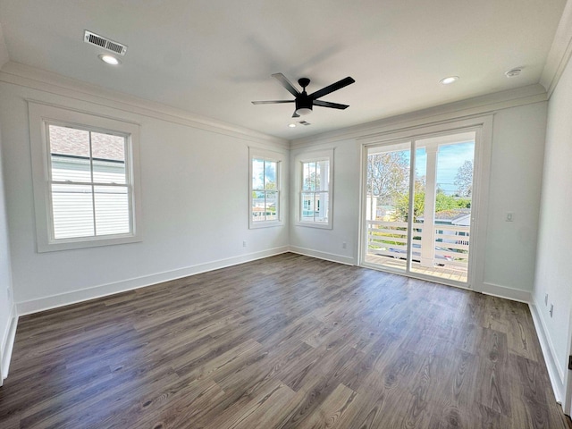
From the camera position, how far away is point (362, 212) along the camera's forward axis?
4.67m

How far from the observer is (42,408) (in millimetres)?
1477

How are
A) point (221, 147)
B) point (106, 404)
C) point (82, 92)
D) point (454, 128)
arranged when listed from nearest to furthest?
point (106, 404) < point (82, 92) < point (454, 128) < point (221, 147)

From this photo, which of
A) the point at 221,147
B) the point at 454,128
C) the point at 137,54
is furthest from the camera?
the point at 221,147

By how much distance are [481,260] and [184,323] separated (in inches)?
156

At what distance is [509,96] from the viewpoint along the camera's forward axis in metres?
3.06

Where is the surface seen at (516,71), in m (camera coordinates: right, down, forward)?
(2.53, -1.56, 2.58)

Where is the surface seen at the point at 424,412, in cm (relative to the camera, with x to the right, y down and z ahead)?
(87, 124, 147)

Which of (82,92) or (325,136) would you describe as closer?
(82,92)

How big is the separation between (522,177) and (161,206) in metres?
5.06

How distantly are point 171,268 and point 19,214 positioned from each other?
1.86 metres

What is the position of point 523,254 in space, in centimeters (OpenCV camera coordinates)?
(307, 51, 304)

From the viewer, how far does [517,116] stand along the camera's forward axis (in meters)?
3.05

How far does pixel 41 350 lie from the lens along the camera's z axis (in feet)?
6.72

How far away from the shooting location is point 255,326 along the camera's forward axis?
2451 millimetres

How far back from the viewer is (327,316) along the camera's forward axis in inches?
105

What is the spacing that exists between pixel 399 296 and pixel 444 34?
292 cm

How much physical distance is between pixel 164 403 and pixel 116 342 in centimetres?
101

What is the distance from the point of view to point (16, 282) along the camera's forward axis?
8.61 ft

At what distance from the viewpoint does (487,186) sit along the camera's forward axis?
10.7ft

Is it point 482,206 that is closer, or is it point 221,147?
point 482,206

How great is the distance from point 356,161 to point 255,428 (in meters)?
4.26

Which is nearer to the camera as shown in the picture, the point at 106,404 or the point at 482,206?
the point at 106,404
